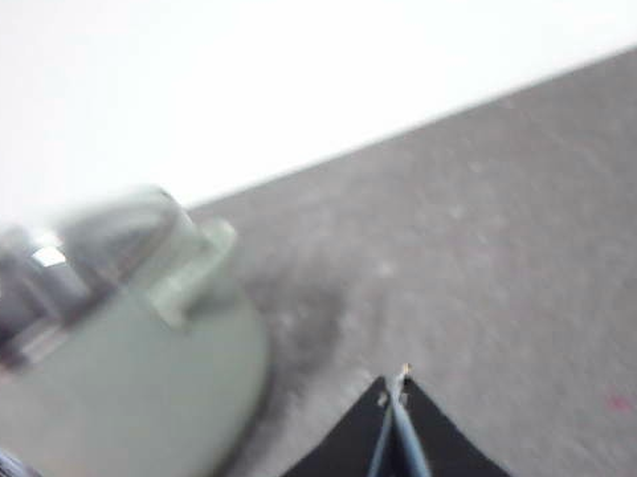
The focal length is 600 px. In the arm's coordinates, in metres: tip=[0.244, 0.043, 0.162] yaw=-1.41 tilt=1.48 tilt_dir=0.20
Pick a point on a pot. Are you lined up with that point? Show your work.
Pot: pixel (133, 384)
Going straight down, the gripper lands: below the picture
Gap right in the picture: about -0.161 m
Gap up in the picture: about 0.142 m
Picture right, in the arm's axes = (cos(yaw), sin(yaw)) = (cos(-1.41), sin(-1.41)) = (0.160, -0.987)
Picture up, in the arm's axes = (-sin(yaw), cos(yaw)) = (0.987, 0.160)
Move = gap right * picture right + gap up * picture up = -0.161 * (0.160, -0.987) + 0.142 * (0.987, 0.160) = (0.114, 0.182) m
New position = tip + move = (0.244, 0.043) + (0.114, 0.182) = (0.358, 0.225) m
Length of the move = sqrt(0.114^2 + 0.182^2) = 0.215 m
Lined up (within 0.02 m)? 0.215 >= 0.02, so no
